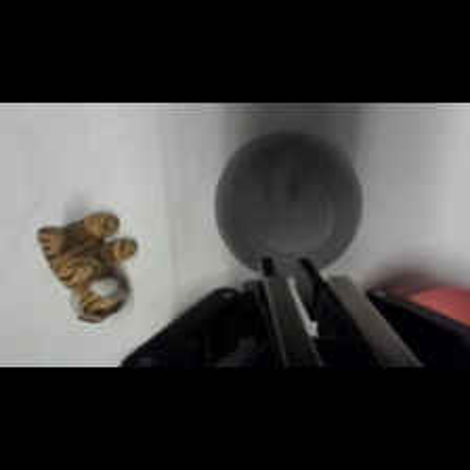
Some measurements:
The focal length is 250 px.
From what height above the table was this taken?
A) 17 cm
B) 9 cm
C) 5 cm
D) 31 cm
D
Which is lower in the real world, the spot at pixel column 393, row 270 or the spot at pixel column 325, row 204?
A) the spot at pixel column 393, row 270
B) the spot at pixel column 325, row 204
A
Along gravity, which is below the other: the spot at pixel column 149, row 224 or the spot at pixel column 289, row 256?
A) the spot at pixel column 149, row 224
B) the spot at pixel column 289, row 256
A
